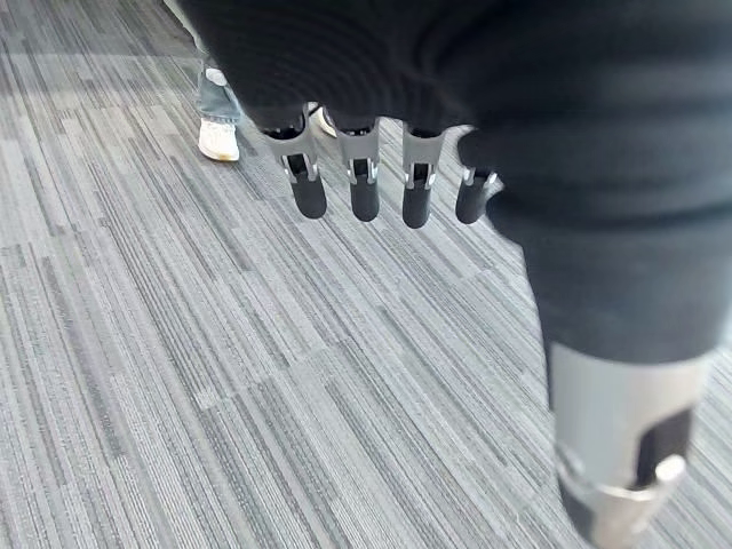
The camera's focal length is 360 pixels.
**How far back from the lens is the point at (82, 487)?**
~53.5 cm

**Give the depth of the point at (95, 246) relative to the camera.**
~78.8 cm

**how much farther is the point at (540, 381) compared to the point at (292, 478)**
~26.1 cm

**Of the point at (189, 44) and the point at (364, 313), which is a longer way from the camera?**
the point at (189, 44)

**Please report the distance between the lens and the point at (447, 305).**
~93.6 cm

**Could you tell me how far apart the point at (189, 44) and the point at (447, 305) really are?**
~147.6 cm

